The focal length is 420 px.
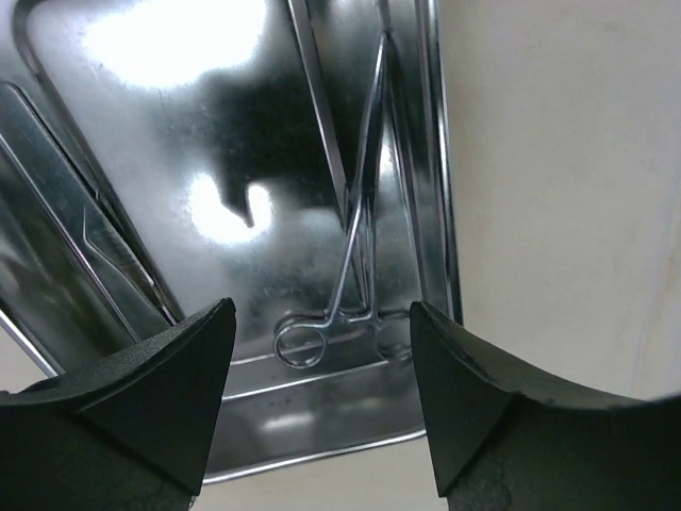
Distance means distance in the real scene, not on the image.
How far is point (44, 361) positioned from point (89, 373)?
0.098 metres

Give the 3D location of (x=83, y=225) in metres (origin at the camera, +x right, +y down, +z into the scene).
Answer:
(-0.105, -0.015, 0.171)

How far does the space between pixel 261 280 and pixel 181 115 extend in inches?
3.08

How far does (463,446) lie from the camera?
0.287 feet

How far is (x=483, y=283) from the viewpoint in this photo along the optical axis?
206 mm

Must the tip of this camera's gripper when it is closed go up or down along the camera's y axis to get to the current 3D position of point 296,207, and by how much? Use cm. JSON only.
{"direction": "up", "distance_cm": 3.9}

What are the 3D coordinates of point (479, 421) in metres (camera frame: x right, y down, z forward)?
(0.026, 0.030, 0.077)

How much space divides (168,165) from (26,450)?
0.418 feet

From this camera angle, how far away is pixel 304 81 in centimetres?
14.9

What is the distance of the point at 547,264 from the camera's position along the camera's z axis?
20.3 centimetres

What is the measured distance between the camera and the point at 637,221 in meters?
0.194

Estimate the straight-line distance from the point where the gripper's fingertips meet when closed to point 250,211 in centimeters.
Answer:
5.5

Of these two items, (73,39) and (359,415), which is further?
(359,415)

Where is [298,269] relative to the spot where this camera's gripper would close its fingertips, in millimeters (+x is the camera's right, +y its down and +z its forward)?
(-13, -13, 43)

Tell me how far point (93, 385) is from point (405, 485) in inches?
11.20

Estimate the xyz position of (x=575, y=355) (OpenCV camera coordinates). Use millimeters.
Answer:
(138, 55, 241)

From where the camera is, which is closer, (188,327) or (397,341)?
(188,327)

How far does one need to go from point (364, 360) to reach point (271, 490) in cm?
13.6

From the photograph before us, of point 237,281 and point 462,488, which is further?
point 237,281

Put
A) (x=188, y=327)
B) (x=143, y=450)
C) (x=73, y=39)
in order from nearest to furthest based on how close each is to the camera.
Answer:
(x=143, y=450) < (x=188, y=327) < (x=73, y=39)

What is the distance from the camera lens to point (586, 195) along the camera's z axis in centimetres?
18.4

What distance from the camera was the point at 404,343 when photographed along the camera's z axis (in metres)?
0.223

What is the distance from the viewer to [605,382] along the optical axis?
0.843 ft

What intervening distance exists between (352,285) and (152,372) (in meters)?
0.125

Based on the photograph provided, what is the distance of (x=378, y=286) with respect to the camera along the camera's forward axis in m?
0.202

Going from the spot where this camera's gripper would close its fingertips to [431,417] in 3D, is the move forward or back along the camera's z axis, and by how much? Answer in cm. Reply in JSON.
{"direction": "back", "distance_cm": 3.3}

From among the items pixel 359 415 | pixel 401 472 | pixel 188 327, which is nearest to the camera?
pixel 188 327
